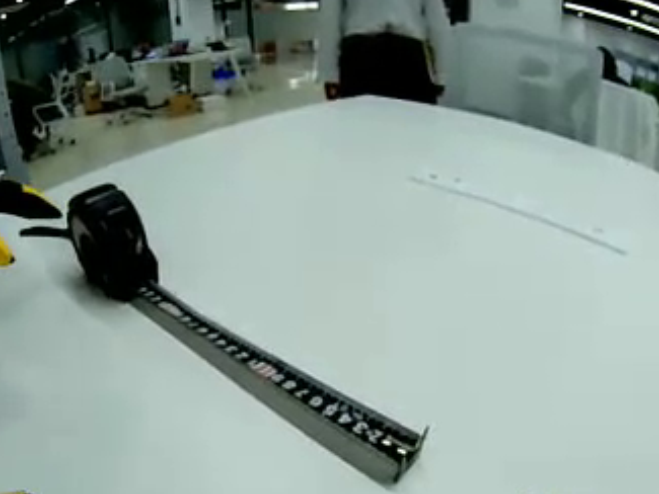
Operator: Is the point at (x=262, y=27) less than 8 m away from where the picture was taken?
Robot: Yes
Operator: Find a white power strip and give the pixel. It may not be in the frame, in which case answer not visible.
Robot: not visible
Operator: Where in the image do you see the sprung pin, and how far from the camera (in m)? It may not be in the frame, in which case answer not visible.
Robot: not visible
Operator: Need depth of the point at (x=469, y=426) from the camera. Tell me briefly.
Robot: 0.217 m.
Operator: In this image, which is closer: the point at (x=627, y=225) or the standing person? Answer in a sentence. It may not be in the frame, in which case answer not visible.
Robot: The point at (x=627, y=225) sits closer.
